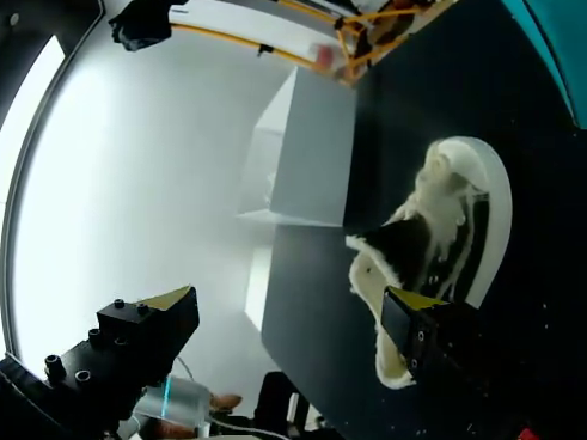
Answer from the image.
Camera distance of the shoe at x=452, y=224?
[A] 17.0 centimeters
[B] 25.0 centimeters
A
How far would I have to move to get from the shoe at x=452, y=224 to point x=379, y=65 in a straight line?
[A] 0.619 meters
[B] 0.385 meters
B
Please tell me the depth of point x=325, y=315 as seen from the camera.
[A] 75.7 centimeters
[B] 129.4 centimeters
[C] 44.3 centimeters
C
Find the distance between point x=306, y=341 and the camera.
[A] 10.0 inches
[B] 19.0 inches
B
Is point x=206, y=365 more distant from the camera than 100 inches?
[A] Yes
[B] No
B
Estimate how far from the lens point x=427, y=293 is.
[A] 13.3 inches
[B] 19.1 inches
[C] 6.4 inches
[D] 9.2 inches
C
